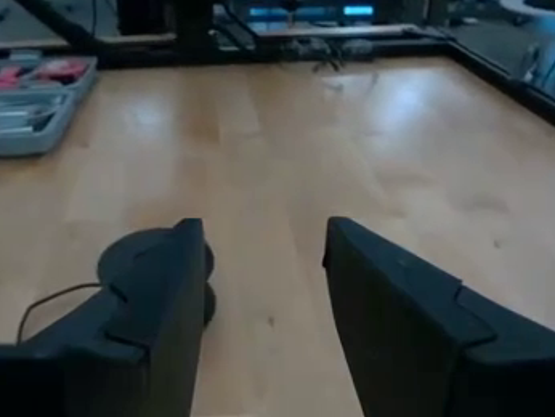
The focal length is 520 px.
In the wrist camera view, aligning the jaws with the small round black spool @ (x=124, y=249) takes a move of 6.6 cm to the left and 11.1 cm down.
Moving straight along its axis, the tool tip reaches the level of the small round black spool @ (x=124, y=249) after 17.8 cm.
